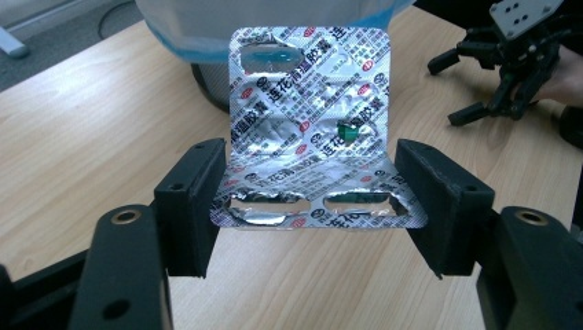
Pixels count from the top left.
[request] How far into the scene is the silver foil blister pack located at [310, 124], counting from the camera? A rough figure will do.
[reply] Relative to the camera, the silver foil blister pack located at [310, 124] sits at a depth of 5 inches.
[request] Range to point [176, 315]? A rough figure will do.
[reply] Point [176, 315] has a depth from the camera of 10 inches.
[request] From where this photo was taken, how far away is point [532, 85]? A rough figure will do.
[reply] The z-distance from the camera to point [532, 85] is 13 inches.
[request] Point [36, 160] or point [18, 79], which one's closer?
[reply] Of point [18, 79] and point [36, 160], nearest the camera position is point [36, 160].
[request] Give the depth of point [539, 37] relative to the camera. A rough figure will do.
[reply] Looking through the camera, point [539, 37] is about 12 inches away.
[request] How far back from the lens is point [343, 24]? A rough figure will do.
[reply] The range from the camera to point [343, 24] is 9 inches.
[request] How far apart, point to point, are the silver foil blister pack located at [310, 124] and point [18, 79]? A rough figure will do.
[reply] The distance of the silver foil blister pack located at [310, 124] from point [18, 79] is about 59 inches.
